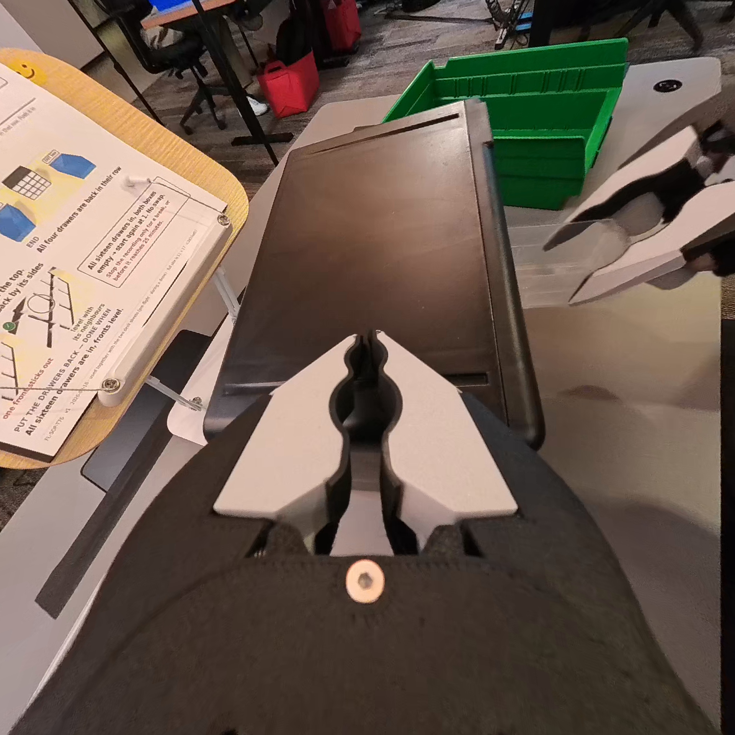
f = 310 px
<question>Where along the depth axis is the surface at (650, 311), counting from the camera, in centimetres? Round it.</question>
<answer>34 cm.</answer>
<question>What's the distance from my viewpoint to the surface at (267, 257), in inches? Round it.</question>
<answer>8 in or so.</answer>
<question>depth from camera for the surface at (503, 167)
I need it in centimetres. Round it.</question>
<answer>Approximately 41 cm.</answer>
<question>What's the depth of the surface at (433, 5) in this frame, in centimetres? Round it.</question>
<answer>Around 269 cm.</answer>
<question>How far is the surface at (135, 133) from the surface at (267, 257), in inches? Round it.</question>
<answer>10 in</answer>
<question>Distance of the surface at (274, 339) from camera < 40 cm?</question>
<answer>yes</answer>
